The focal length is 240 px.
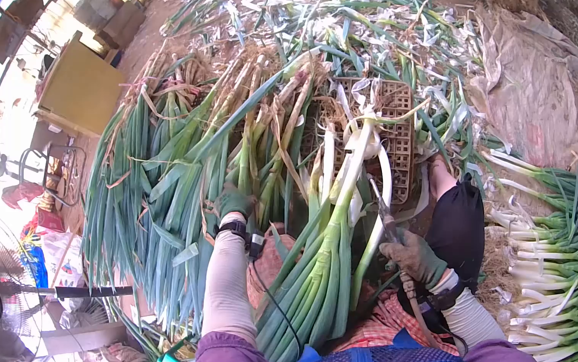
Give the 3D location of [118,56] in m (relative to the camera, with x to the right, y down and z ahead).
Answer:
(-1.666, -1.183, 1.575)

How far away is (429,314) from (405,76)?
2.970ft

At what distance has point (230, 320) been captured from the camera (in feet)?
0.96

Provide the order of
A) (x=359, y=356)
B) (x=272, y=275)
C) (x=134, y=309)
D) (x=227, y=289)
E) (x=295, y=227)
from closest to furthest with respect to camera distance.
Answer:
(x=359, y=356) → (x=227, y=289) → (x=272, y=275) → (x=295, y=227) → (x=134, y=309)

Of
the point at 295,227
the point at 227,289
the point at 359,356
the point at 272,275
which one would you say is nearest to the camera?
the point at 359,356

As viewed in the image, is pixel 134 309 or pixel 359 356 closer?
pixel 359 356

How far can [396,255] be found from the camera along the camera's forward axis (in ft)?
1.17

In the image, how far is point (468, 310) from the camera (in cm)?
26.6

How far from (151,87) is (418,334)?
1131 mm

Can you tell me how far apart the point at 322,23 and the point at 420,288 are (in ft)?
3.90

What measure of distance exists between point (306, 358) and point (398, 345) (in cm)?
15.4

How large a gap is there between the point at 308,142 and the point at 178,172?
15.48 inches

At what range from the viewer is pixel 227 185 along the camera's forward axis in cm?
61.4

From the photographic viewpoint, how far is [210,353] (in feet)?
0.74

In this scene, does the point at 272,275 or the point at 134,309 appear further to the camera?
the point at 134,309

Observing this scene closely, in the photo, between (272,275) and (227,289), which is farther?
(272,275)

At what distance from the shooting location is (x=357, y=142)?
0.60m

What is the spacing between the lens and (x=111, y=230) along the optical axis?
24.59 inches

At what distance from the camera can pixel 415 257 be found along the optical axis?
337mm

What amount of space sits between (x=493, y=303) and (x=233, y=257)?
0.78 metres

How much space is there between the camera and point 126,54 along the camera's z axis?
1.60m

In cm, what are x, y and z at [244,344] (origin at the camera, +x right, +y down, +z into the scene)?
(-6.2, 20.9, 24.7)

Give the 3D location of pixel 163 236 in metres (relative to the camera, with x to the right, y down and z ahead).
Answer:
(-0.385, 0.167, 0.633)
